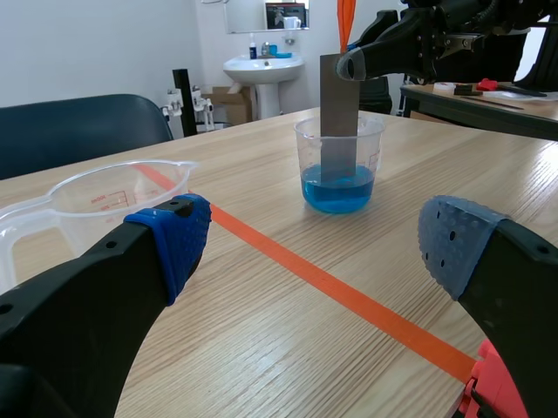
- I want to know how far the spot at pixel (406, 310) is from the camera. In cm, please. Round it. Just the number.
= 24
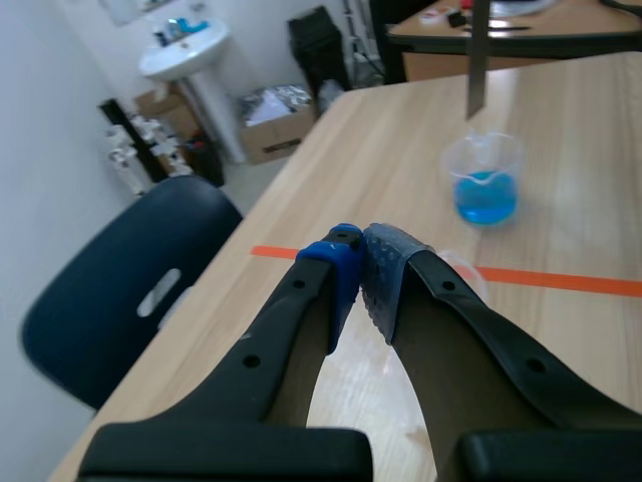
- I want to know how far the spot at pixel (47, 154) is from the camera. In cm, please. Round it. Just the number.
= 196
